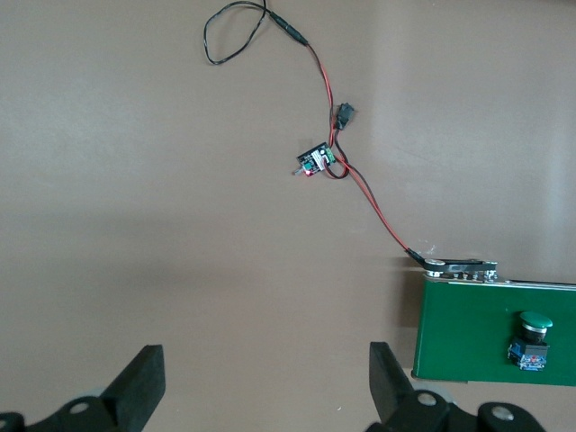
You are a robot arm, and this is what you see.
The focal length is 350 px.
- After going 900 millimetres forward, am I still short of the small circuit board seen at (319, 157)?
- no
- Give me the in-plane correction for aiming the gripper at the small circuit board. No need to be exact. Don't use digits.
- right: fifty-two millimetres and up: one hundred twenty-four millimetres
